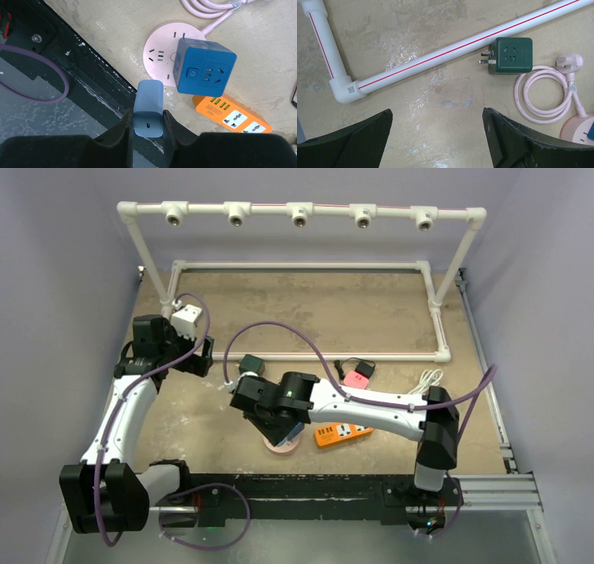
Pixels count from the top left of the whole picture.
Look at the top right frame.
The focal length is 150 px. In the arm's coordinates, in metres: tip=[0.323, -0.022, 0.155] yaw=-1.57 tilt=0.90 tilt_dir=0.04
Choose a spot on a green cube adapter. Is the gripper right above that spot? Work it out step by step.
Green cube adapter: at (510, 56)
Going straight down, the gripper lands at: (446, 102)
Error right in the image ≈ 0.102 m
Error up in the image ≈ 0.076 m
Image right, in the arm's axes = (cos(yaw), sin(yaw)) = (cos(-1.57), sin(-1.57)) = (0.001, -1.000)
Image up, in the arm's axes = (-sin(yaw), cos(yaw)) = (1.000, 0.001)
Move = error right × image right + error up × image up = 0.102 × (0.001, -1.000) + 0.076 × (1.000, 0.001) = (0.076, -0.102) m
Target = tip + move = (0.323, -0.022) + (0.076, -0.102) = (0.399, -0.124) m
Length of the move = √(0.076² + (-0.102)²) = 0.127 m
Lined up (within 0.02 m)? 0.127 ≥ 0.02, so no
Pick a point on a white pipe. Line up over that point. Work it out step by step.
White pipe: at (437, 57)
Going straight down, the gripper lands at: (446, 102)
Error right in the image ≈ -0.016 m
Error up in the image ≈ 0.079 m
Image right, in the arm's axes = (cos(yaw), sin(yaw)) = (cos(-1.57), sin(-1.57)) = (0.001, -1.000)
Image up, in the arm's axes = (-sin(yaw), cos(yaw)) = (1.000, 0.001)
Move = error right × image right + error up × image up = -0.016 × (0.001, -1.000) + 0.079 × (1.000, 0.001) = (0.079, 0.016) m
Target = tip + move = (0.323, -0.022) + (0.079, 0.016) = (0.402, -0.006) m
Length of the move = √(0.079² + 0.016²) = 0.081 m
Already lined up (within 0.02 m)? 0.081 ≥ 0.02, so no
